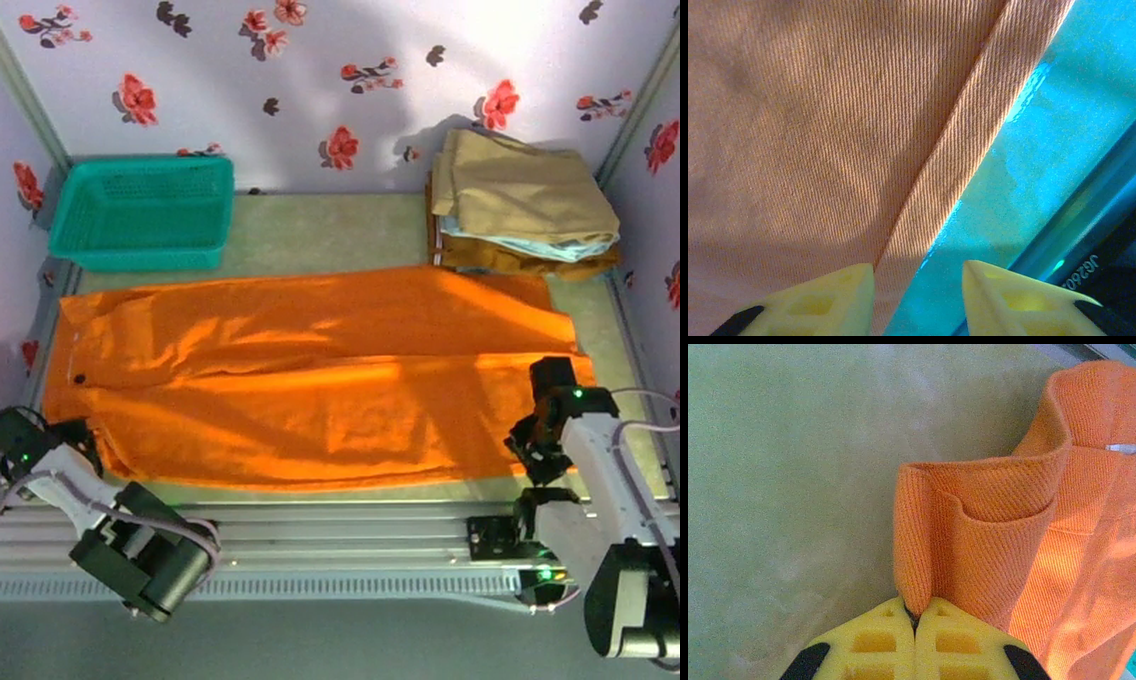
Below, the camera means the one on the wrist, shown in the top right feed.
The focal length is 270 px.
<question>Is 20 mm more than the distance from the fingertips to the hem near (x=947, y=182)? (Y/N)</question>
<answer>N.</answer>
